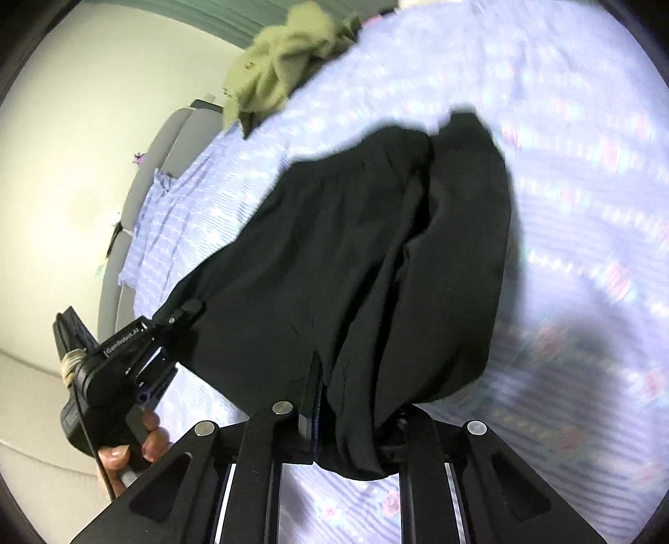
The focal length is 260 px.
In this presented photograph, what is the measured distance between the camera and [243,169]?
0.523m

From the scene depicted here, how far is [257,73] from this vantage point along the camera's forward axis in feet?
1.578

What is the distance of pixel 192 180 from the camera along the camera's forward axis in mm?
985

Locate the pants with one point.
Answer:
(356, 251)

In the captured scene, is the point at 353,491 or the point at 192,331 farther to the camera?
the point at 192,331

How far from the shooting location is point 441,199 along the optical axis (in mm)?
145

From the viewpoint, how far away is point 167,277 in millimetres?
915

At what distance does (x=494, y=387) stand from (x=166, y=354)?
25.3cm

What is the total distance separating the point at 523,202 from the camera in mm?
134

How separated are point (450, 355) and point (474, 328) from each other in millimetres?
18

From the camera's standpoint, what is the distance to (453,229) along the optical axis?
5.03 inches

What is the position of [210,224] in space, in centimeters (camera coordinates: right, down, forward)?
(-30.6, -15.1, 54.4)

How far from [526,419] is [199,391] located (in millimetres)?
447

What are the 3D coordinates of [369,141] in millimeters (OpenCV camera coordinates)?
(27, -130, 202)

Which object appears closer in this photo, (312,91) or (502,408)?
(502,408)

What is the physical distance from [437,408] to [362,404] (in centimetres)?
8.3

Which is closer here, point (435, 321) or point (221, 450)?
point (221, 450)

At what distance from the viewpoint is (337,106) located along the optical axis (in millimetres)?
319
